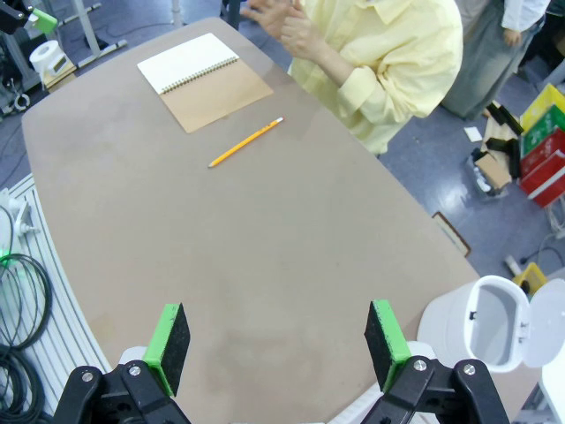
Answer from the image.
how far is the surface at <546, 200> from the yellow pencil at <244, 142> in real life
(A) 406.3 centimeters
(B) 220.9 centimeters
B
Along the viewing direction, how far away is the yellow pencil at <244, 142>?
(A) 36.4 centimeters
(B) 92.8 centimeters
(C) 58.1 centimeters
C
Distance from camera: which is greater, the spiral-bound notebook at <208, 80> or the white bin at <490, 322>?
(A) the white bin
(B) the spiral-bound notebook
B
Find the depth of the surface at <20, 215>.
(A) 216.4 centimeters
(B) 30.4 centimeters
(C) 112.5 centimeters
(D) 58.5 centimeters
D
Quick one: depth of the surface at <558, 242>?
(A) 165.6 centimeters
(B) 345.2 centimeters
A
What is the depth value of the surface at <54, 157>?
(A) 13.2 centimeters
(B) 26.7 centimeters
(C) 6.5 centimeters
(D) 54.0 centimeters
D
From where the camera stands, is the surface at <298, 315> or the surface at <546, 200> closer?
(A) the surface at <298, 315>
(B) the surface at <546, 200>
A
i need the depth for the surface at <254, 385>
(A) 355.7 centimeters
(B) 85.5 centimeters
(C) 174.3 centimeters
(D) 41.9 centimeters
D
